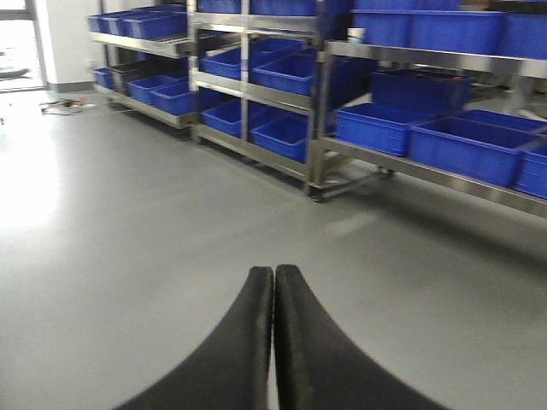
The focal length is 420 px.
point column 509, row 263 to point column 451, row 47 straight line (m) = 1.00
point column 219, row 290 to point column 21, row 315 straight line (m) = 0.71
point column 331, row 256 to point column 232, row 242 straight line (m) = 0.48
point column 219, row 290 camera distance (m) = 1.69
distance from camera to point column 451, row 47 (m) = 1.76
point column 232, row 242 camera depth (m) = 2.05
